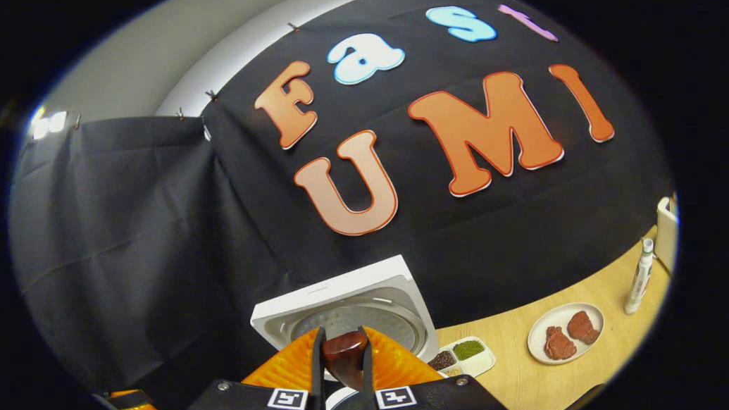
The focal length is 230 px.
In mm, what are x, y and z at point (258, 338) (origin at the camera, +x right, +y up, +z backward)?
(-361, -522, -595)

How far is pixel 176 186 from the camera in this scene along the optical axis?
641 mm

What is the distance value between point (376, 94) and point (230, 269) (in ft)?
2.688

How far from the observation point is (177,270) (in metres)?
0.501

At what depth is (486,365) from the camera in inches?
12.72

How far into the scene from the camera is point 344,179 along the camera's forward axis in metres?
0.714

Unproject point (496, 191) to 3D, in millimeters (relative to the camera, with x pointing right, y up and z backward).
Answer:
(367, 50, -554)

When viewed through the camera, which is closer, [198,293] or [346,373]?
[346,373]

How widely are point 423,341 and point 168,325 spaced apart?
67.2cm

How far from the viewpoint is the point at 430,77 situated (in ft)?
1.784

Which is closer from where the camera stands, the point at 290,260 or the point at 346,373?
the point at 346,373

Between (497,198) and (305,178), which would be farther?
(305,178)

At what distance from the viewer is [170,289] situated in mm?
441

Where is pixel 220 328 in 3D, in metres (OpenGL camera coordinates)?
(-0.452, -0.436, -0.506)

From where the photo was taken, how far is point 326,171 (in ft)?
2.389

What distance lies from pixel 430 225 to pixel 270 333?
528 millimetres

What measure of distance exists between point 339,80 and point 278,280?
2.856ft

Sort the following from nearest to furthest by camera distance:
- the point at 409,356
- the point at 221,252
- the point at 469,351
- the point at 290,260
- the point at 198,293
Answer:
the point at 409,356 < the point at 469,351 < the point at 198,293 < the point at 221,252 < the point at 290,260

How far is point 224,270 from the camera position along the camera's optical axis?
646 mm

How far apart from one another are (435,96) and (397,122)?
14.7 centimetres

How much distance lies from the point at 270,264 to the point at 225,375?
53.5 centimetres

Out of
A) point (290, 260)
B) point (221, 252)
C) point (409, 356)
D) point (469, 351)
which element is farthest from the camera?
point (290, 260)

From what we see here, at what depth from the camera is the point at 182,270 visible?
1.686 ft
